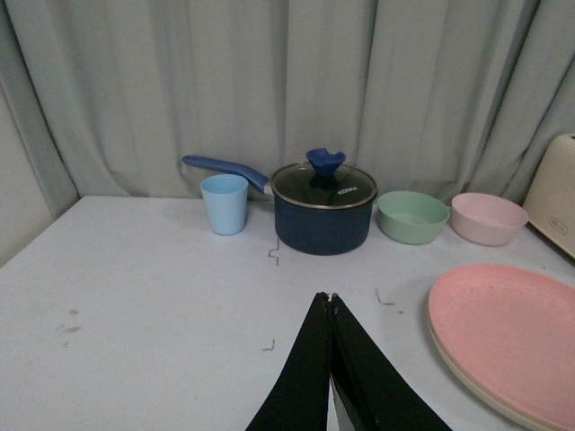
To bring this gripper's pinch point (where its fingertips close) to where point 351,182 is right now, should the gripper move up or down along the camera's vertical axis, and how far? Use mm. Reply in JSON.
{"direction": "up", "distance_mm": 81}

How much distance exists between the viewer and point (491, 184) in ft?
2.15

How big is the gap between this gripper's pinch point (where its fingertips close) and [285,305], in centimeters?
37.8

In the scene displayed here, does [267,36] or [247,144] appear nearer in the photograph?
[267,36]

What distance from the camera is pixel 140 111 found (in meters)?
0.59

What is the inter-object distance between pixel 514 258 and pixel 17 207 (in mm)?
792

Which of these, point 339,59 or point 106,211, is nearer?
point 339,59

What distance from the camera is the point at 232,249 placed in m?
0.57

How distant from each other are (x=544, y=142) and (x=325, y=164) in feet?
1.26

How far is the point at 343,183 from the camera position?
55.9cm

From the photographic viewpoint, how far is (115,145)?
2.079ft

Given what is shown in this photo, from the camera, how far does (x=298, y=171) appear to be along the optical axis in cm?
60.5

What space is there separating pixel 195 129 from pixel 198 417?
44.5cm

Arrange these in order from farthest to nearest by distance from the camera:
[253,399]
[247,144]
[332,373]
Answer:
[247,144] → [253,399] → [332,373]

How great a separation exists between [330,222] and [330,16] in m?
0.29

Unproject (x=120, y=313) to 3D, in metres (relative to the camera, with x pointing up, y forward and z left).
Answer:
(-0.119, 0.454, 0.212)

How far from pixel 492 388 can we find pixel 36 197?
0.70 meters

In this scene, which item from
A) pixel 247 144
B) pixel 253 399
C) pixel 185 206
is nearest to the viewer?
pixel 253 399

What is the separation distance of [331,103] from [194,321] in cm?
38.9

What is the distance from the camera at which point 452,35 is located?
0.52 meters

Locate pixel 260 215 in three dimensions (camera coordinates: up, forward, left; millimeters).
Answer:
(10, 663, 51)

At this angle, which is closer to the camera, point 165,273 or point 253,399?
point 253,399

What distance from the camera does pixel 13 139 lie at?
1.791ft

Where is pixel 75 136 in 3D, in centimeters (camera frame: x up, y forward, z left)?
(14.5, 61.8, 36.9)

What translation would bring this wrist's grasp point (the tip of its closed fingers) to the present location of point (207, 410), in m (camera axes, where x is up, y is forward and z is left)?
(-0.164, 0.245, 0.086)

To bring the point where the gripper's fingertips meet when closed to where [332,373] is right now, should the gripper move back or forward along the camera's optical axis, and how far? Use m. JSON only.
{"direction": "back", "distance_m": 0.019}

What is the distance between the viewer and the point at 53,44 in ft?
1.73
